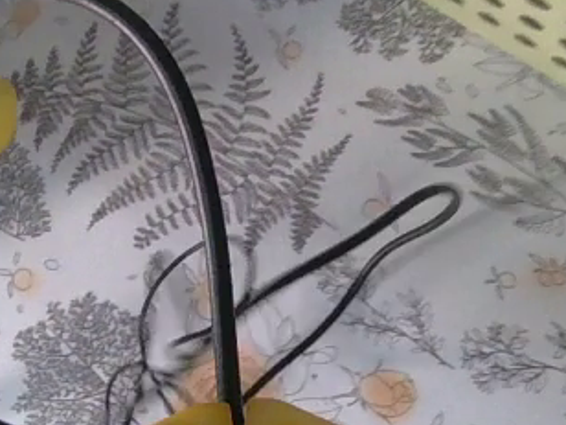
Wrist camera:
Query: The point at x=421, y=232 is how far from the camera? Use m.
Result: 0.267 m
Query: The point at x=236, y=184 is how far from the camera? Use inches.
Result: 11.1 in
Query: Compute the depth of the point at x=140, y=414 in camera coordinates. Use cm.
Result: 27.0 cm
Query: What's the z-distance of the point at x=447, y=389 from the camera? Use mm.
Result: 255 mm
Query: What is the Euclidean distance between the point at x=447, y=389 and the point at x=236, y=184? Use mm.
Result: 107 mm
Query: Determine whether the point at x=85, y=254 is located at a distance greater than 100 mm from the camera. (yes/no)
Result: yes
